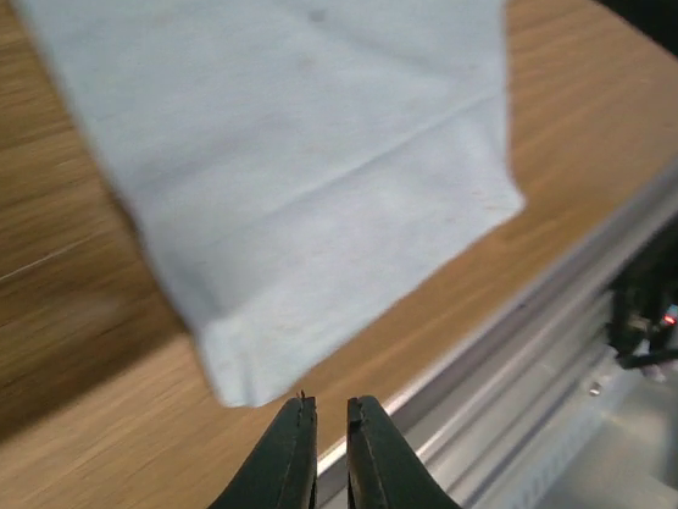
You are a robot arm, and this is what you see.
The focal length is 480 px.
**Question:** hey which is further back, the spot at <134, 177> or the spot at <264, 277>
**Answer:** The spot at <264, 277>

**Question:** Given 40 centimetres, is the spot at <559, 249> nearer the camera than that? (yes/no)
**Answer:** Yes

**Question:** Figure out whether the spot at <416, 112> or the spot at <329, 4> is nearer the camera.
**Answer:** The spot at <329, 4>

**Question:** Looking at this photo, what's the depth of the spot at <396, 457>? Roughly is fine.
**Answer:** 7 centimetres

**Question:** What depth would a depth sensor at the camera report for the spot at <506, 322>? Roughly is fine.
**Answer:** 22 centimetres

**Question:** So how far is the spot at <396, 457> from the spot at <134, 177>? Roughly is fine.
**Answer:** 7 centimetres

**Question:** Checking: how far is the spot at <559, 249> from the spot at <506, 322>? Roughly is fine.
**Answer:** 5 centimetres

